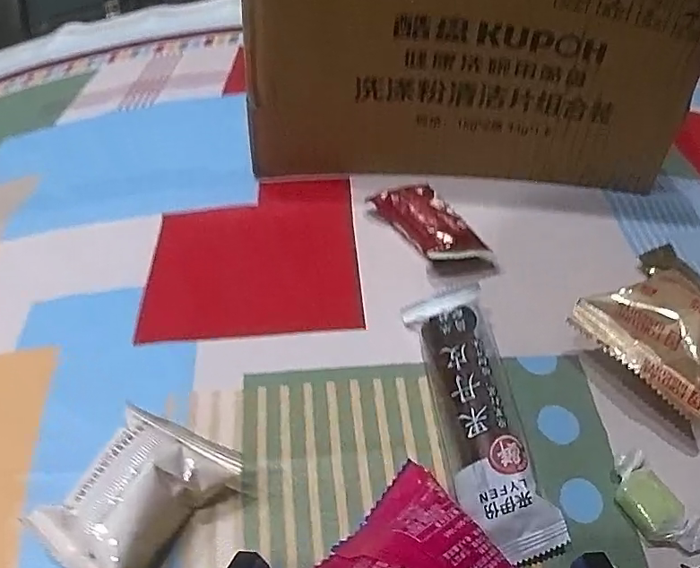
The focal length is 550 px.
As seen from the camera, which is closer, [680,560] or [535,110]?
[680,560]

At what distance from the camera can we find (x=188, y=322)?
0.222 meters

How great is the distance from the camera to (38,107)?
16.34 inches

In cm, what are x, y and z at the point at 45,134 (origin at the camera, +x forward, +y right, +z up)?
(36.7, -23.1, 12.6)

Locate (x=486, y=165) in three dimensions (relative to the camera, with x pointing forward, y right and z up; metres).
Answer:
(0.289, 0.071, 0.066)

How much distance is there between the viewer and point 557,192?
29.4 centimetres

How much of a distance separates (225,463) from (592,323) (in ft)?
0.460

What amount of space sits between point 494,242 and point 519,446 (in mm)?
122

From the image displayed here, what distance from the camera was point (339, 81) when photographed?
253 mm

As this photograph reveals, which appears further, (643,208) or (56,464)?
(643,208)

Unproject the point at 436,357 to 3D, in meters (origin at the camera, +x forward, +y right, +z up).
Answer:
(0.193, 0.031, -0.026)

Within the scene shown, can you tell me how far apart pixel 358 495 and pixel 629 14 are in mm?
245

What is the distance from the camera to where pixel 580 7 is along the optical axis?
0.220 meters

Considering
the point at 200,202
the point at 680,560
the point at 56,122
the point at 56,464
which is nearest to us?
the point at 680,560

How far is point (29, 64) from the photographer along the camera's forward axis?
0.523 meters

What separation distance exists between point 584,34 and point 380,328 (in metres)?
0.172

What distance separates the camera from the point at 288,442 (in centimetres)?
18.2

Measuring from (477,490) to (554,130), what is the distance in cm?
19.7

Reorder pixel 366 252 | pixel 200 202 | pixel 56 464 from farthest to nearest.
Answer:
pixel 200 202 → pixel 366 252 → pixel 56 464

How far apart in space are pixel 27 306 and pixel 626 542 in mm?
272

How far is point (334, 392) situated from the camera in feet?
0.646

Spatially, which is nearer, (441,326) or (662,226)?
(441,326)

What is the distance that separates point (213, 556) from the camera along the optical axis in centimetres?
15.3
